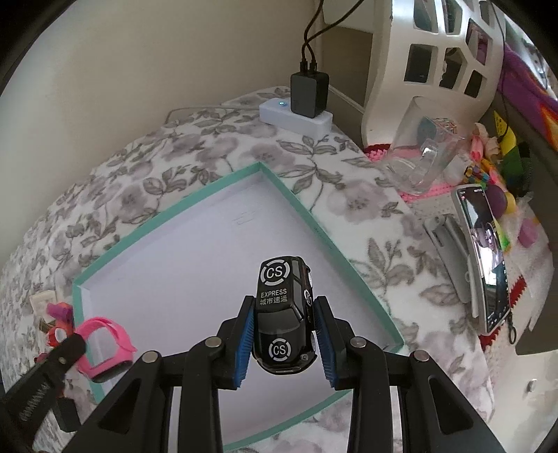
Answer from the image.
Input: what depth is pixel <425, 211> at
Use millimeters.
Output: I'd say 234 mm.
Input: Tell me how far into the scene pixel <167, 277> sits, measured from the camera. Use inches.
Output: 8 in from the camera.
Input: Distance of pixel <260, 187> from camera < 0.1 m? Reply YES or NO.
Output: NO.
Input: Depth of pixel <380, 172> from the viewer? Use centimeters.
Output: Estimated at 25 cm.
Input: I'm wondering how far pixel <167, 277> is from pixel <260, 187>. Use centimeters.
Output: It comes to 14 cm.
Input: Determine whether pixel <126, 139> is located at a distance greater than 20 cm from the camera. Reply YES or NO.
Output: YES.
